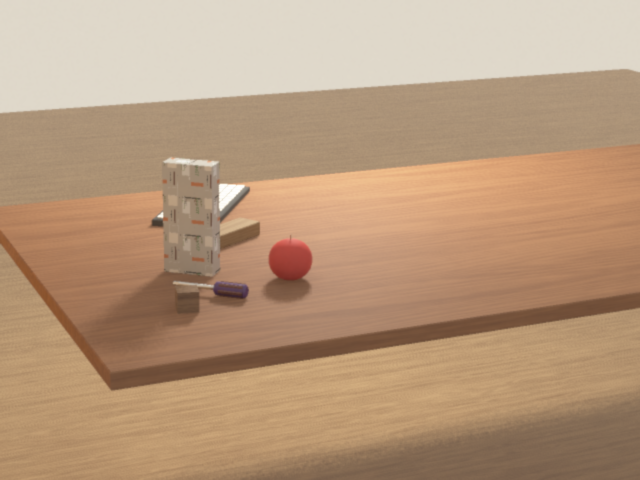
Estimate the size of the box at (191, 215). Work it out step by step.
True size ≈ 20.7 cm
Endpoints: (191, 159), (191, 273)
Size in pixels = 273 - 159 = 114 px
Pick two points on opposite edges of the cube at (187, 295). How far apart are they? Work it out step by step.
True size ≈ 4.5 cm
Endpoints: (187, 285), (187, 312)
Size in pixels = 312 - 285 = 27 px
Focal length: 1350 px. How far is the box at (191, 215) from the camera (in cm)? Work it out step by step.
Distance from the camera = focal length × true size / size in pixels = 1350 × 20.7 / 114 = 245.1 cm
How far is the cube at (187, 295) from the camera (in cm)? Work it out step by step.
Distance from the camera = focal length × true size / size in pixels = 1350 × 4.5 / 27 = 225.0 cm
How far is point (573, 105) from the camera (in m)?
7.259
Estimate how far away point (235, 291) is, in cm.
229.3
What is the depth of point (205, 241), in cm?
239.8
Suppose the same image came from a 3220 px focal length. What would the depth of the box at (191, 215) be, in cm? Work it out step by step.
Distance from the camera = focal length × true size / size in pixels = 3220 × 20.7 / 114 = 584.7 cm
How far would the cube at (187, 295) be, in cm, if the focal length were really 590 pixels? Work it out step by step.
Distance from the camera = focal length × true size / size in pixels = 590 × 4.5 / 27 = 98.3 cm
